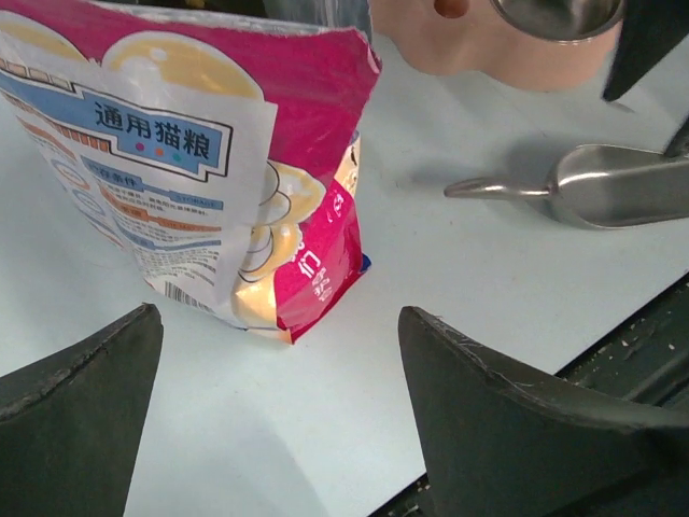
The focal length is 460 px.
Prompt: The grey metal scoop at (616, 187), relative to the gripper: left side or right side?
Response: Right.

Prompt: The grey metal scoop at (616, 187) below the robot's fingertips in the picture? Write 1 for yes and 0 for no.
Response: 0.

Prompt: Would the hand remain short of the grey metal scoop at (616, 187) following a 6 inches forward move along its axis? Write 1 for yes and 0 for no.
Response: 1

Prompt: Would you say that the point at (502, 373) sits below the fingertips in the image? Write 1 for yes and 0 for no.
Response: 1.

